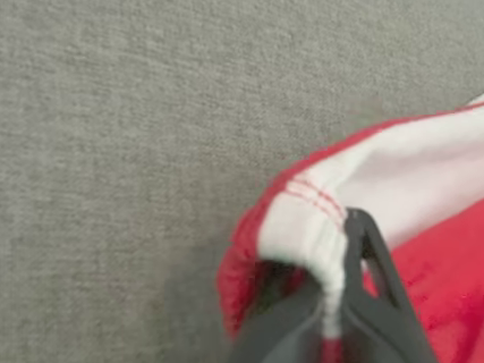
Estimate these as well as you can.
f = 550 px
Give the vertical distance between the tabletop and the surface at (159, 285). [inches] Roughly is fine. Its height is 0 inches.
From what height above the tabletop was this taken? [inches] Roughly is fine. It's 4 inches up.
